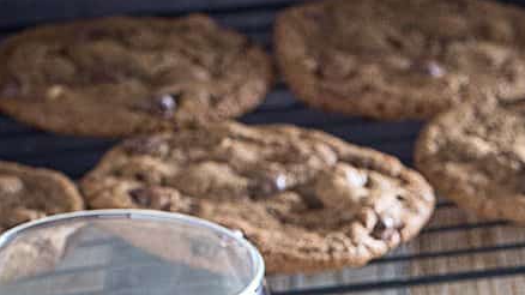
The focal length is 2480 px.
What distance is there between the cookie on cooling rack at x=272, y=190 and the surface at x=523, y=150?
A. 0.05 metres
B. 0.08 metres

B

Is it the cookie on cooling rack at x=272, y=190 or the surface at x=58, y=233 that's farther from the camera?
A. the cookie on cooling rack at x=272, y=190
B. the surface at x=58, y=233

A

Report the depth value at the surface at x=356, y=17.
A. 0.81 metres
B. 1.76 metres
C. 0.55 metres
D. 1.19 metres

A

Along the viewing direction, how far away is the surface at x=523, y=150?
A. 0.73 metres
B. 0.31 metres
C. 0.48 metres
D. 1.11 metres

A

